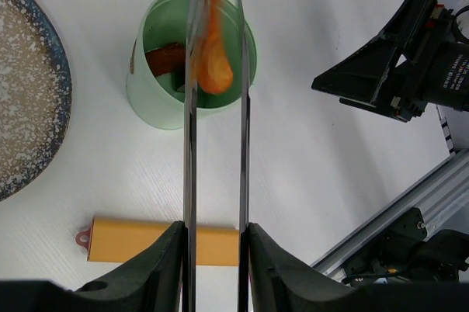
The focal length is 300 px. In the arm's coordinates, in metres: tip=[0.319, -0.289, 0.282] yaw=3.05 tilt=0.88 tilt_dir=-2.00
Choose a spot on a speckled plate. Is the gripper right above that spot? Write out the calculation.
Speckled plate: at (21, 73)
Where the gripper would land: (143, 192)
Offset right in the picture ≈ -0.134 m
Offset up in the picture ≈ 0.133 m
Picture right, in the arm's axes = (cos(yaw), sin(yaw)) = (cos(3.05), sin(3.05)) = (-0.996, 0.091)
Picture up, in the arm's axes = (-sin(yaw), cos(yaw)) = (-0.091, -0.996)
Move = offset right × picture right + offset up × picture up = -0.134 × (-0.996, 0.091) + 0.133 × (-0.091, -0.996) = (0.121, -0.145) m
Target = tip + move = (0.319, -0.289) + (0.121, -0.145) = (0.440, -0.434) m
Length of the move = √(0.121² + (-0.145)²) = 0.189 m
Lined up (within 0.02 m)? 0.189 ≥ 0.02, so no
